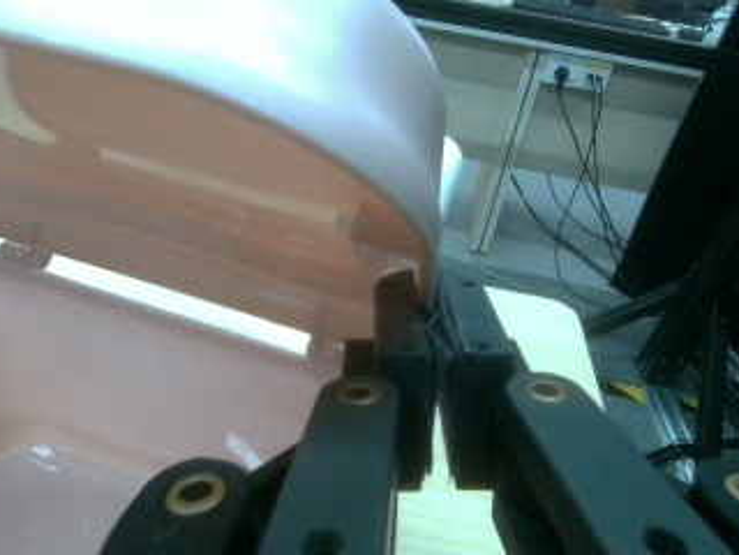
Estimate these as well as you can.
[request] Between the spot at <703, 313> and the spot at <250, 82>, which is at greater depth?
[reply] The spot at <703, 313> is deeper.
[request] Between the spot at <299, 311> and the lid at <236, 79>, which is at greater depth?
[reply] The spot at <299, 311> is deeper.
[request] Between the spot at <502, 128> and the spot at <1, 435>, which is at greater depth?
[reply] The spot at <502, 128> is deeper.
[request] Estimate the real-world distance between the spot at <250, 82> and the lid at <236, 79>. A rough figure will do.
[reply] Estimated: 2mm.
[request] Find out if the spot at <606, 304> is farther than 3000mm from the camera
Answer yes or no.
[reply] no
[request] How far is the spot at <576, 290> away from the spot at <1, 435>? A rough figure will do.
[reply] Estimated: 1528mm.
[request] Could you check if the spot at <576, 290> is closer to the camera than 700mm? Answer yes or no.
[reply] no
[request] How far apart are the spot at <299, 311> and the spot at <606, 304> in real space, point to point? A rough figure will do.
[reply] It's about 1522mm.
